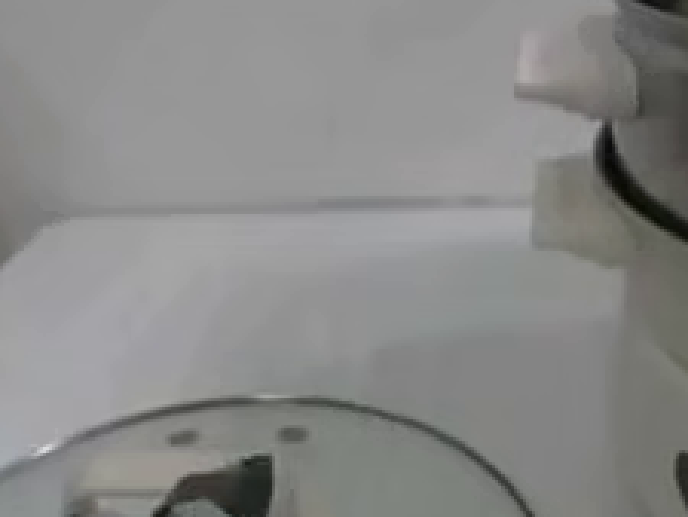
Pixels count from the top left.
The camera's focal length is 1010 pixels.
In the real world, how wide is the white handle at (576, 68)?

About 0.04 m.

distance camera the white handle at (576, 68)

About 0.37 m.

